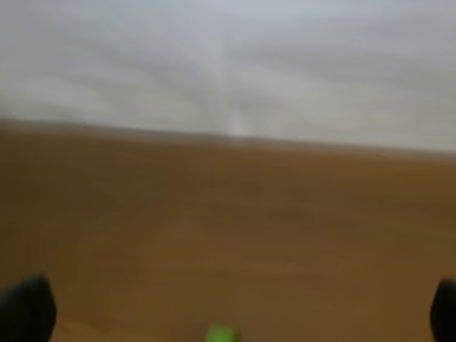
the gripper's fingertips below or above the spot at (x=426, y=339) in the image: above
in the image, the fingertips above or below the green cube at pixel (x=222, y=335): above
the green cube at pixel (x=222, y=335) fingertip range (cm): 38
